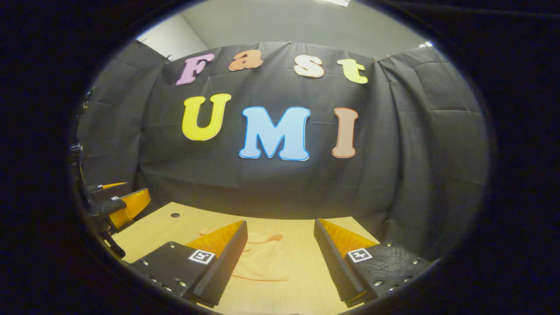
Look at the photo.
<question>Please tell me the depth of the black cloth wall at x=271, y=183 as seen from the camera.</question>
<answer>72.5 cm</answer>
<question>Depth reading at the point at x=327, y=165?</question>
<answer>73.0 cm</answer>
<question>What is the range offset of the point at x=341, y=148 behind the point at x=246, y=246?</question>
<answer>27.8 cm</answer>
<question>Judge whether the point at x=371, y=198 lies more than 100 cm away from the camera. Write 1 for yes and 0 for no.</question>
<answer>0</answer>
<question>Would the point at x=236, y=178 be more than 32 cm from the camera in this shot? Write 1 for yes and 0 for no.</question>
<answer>1</answer>
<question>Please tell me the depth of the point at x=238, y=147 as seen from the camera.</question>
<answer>71.2 cm</answer>
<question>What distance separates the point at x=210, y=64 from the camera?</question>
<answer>67.9 cm</answer>
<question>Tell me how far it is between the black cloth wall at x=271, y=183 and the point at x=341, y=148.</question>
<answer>44.0 cm</answer>
